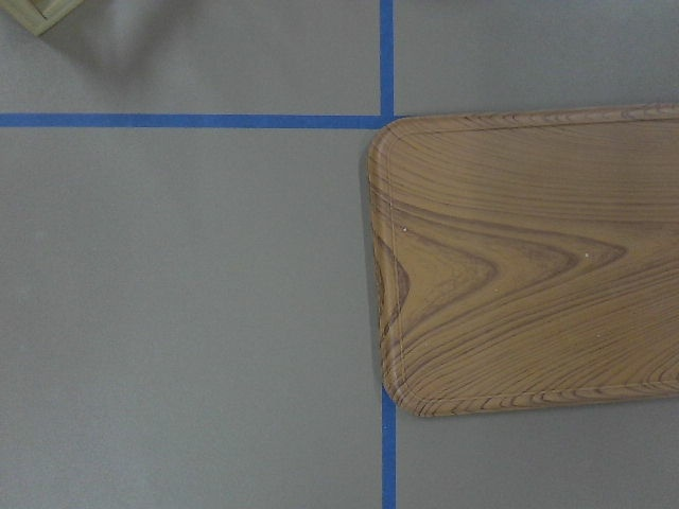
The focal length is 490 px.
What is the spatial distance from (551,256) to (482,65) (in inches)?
5.93

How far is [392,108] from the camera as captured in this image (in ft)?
1.20

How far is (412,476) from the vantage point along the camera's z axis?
0.36 metres

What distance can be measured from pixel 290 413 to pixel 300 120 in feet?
0.70

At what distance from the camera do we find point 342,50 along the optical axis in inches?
14.41

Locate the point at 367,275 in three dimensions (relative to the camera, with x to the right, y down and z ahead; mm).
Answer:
(20, 13, 363)

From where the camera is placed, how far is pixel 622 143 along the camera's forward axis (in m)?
0.36

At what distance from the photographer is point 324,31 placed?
366mm

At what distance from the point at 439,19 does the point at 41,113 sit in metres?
0.30

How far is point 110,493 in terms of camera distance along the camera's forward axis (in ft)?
1.17

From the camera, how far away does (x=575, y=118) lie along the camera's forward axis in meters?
0.36

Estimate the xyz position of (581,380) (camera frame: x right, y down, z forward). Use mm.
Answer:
(174, 89, 356)

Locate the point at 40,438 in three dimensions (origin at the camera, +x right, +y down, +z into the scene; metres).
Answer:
(-0.216, 0.131, 0.354)

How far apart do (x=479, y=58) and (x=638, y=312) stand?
0.22 meters

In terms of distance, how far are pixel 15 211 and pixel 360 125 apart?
25.8 centimetres

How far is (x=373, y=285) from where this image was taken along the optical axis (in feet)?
1.19

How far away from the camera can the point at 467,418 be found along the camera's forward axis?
36.4 cm

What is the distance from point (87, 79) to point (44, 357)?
20.5 centimetres
